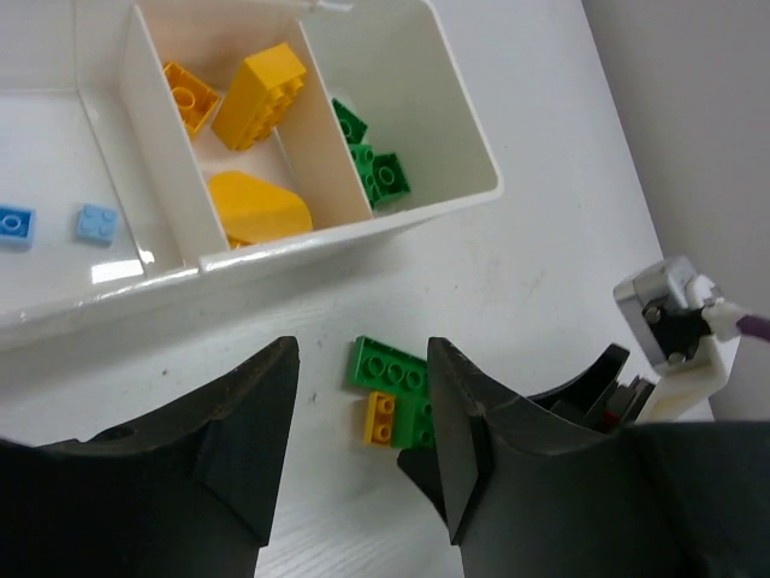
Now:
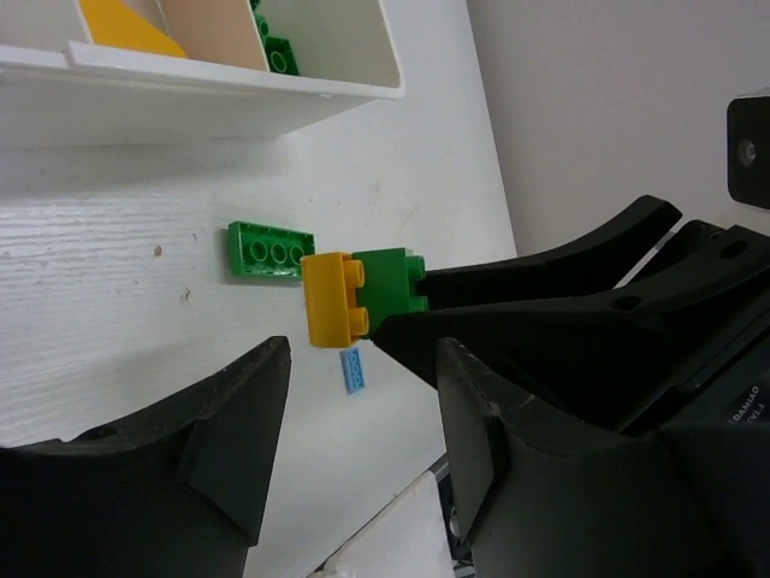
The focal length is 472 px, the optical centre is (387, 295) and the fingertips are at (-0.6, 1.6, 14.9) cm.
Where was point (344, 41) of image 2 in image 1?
[443, 149]
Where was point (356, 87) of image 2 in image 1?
[452, 203]
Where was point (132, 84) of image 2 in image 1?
[251, 265]
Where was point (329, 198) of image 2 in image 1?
[445, 283]
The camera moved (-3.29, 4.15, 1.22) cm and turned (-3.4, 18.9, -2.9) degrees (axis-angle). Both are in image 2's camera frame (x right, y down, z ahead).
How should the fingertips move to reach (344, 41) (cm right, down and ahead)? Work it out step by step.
Match in image 1: (443, 149)
Lens distortion: small
Without the rotation = (443, 149) rotated by (3.4, -18.9, 2.9) degrees = (294, 114)
Parallax in y = 114 − 41 = 73 px
Pixels from centre = 114 − 295 = -181 px
Depth = (focal length × move down − pixels from centre × move ahead) / parallax = (472 × 4.15 − (-181) × 1.22) / 73 = (1958.8 − (-220.82)) / 73 = 2179.62 / 73 = 29.9 cm
Right of the camera ≈ -2.8 cm
Down from the camera ≈ -16.3 cm
From the fingertips = (right, down, depth) − fingertips = (-2.8, -16.3, 29.9) − (-0.6, 1.6, 14.9) = (-2.2, -17.9, 15.0) cm
Between the fingers? no
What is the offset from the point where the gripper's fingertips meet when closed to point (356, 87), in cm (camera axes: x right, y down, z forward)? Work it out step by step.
Match in image 1: (452, 203)
Lens distortion: small
Without the rotation = (452, 203) rotated by (3.4, -18.9, 2.9) degrees = (300, 172)
Parallax in y = 172 − 87 = 85 px
Pixels from centre = 172 − 295 = -123 px
Depth = (focal length × move down − pixels from centre × move ahead) / parallax = (472 × 4.15 − (-123) × 1.22) / 85 = (1958.8 − (-150.06)) / 85 = 2108.86 / 85 = 24.8 cm
Right of the camera = (x − centre x) × depth / focal length = (356 − 387) × 24.8 / 472 = -1.6 cm
Down from the camera = (y − centre y) × depth / focal length = (87 − 295) × 24.8 / 472 = -10.9 cm
From the fingertips = (right, down, depth) − fingertips = (-1.6, -10.9, 24.8) − (-0.6, 1.6, 14.9) = (-1.0, -12.5, 9.9) cm
Between the fingers? no
